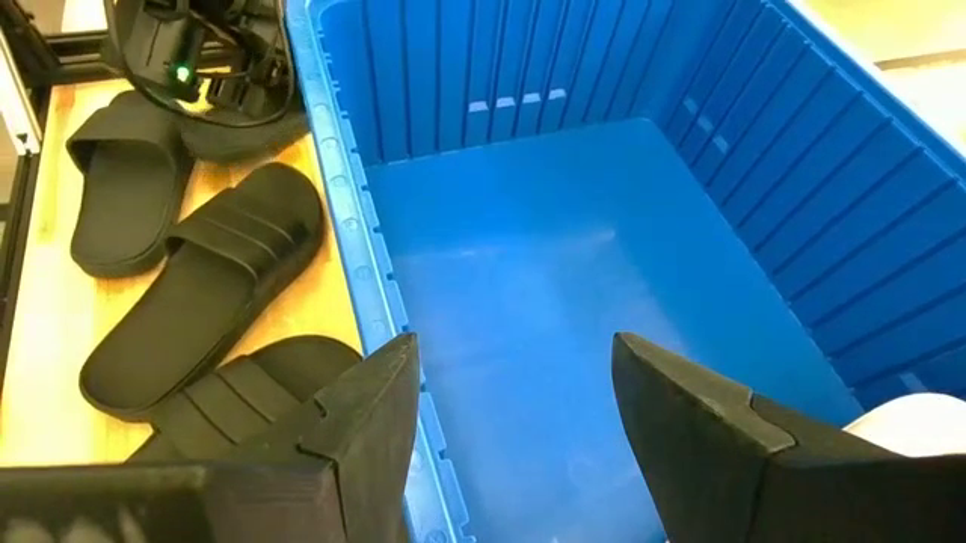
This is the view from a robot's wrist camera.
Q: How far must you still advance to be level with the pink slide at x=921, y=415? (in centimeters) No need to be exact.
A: 18 cm along the approach axis.
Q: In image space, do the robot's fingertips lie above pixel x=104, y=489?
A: Yes.
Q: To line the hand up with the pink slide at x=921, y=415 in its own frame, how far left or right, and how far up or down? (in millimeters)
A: It's 285 mm right and 152 mm down.
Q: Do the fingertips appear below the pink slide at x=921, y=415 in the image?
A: No.
